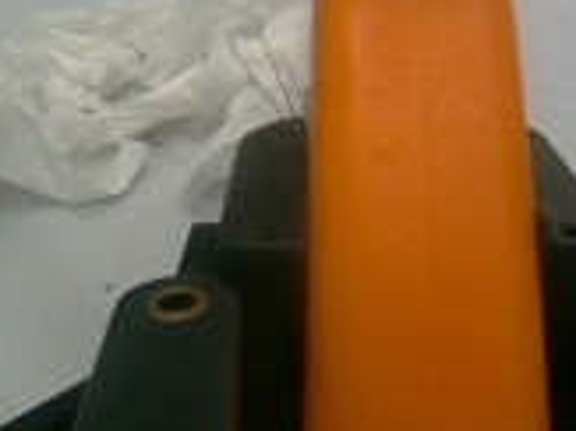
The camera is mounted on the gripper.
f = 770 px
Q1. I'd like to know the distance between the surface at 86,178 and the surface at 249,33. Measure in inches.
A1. ~3.2 inches.

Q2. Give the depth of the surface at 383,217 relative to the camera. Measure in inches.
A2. ~3.0 inches.

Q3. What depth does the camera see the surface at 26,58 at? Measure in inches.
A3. ~10.3 inches.

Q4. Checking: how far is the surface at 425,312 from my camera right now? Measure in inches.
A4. ~2.9 inches.

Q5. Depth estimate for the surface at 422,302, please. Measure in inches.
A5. ~2.9 inches.

